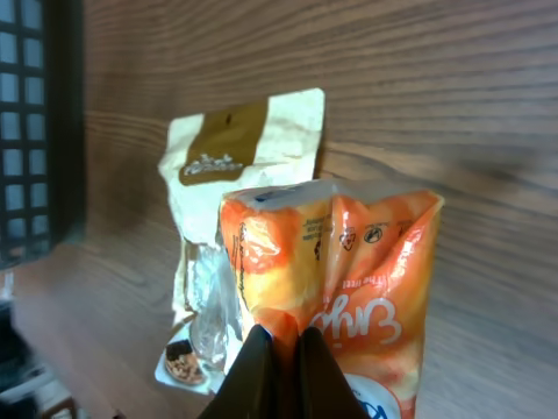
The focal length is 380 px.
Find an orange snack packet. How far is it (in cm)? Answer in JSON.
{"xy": [330, 239], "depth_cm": 9.2}
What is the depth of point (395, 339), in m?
0.10
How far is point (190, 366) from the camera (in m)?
0.30
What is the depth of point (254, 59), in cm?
26.2
